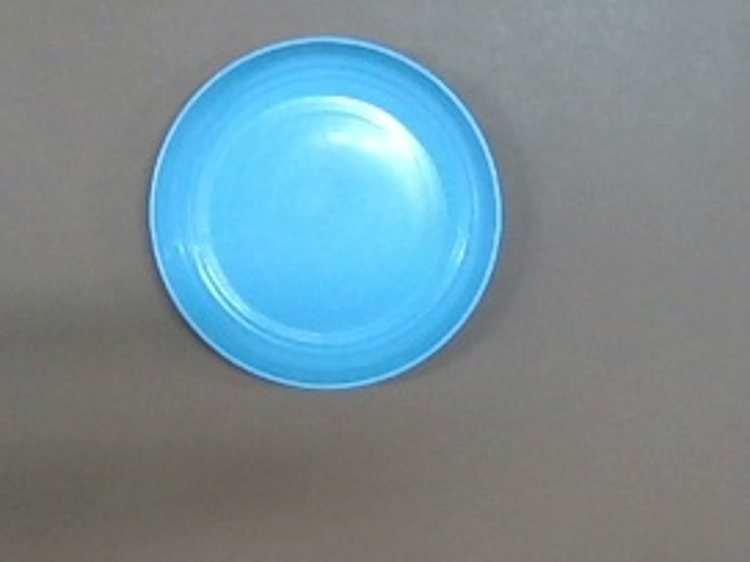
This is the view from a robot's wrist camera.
Input: Tell me how far into the scene the blue plate sits, measured from the camera.
[A] 8.4 in [B] 24.2 in [C] 17.0 in [D] 12.0 in
Output: B
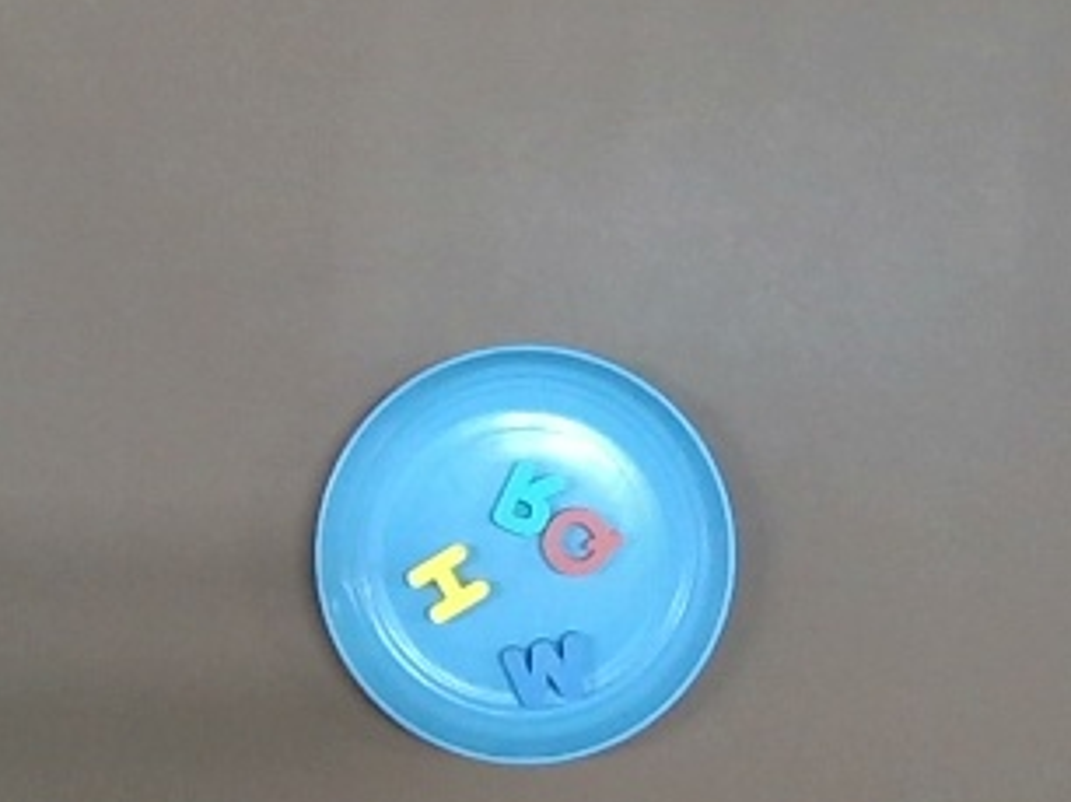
Input: Tell me how far into the scene the blue plate sits, measured from the camera.
[A] 25.6 in [B] 54.9 in [C] 11.9 in
Output: A
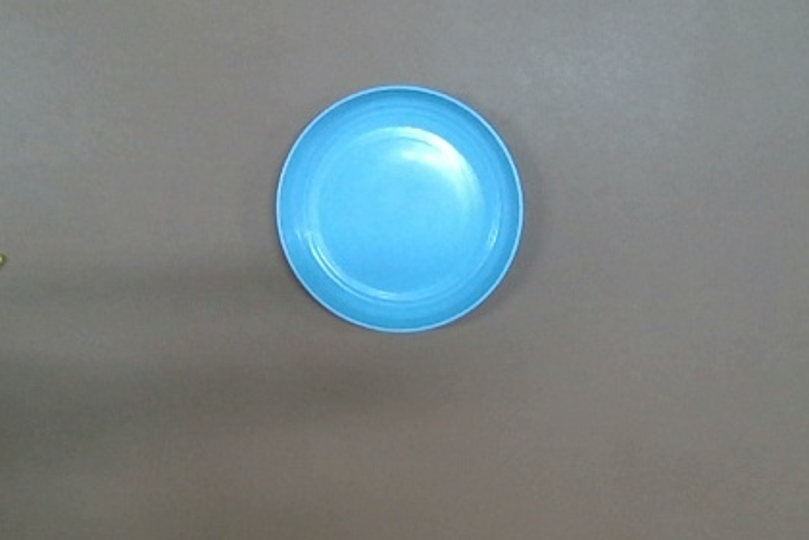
Input: Tell me how far into the scene the blue plate sits, measured from the camera.
[A] 13.8 in [B] 24.0 in [C] 4.6 in [D] 8.0 in
Output: B
